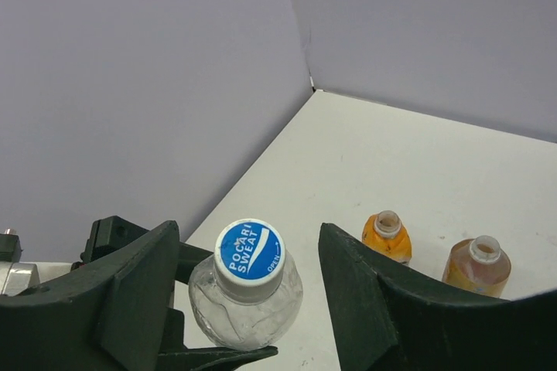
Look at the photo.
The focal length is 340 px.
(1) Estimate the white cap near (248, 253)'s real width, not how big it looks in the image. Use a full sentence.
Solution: The width of the white cap near (248, 253) is 0.027 m.
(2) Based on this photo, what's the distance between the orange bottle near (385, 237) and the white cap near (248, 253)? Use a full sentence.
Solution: The Euclidean distance from the orange bottle near (385, 237) to the white cap near (248, 253) measures 0.332 m.
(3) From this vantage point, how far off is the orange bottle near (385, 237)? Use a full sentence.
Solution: From the look of it, the orange bottle near (385, 237) is 0.418 m from the camera.
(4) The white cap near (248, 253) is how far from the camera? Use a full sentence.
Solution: Along the camera's viewing axis, the white cap near (248, 253) is 0.132 m out.
